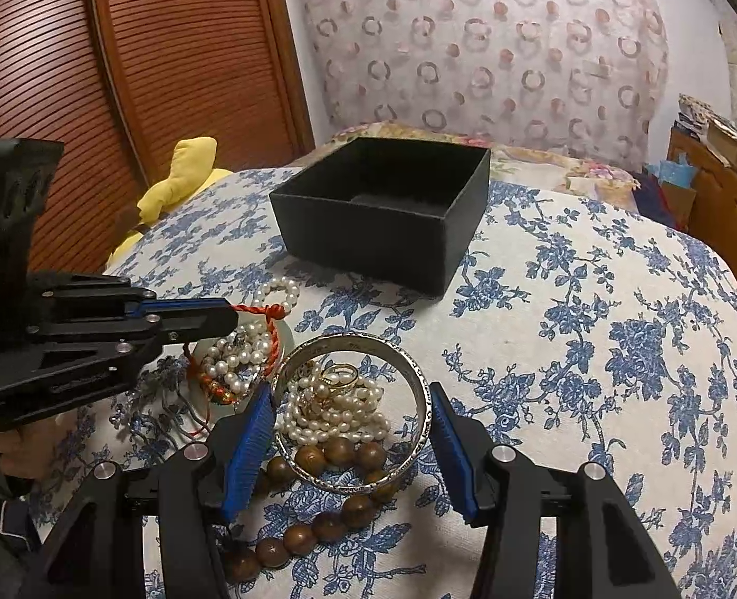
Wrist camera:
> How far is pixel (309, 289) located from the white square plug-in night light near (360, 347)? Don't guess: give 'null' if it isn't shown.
null
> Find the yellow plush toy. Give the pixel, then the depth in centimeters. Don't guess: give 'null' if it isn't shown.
(178, 185), 57.1 centimetres
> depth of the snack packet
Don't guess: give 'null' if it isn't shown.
null
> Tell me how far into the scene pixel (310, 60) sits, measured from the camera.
180.3 centimetres
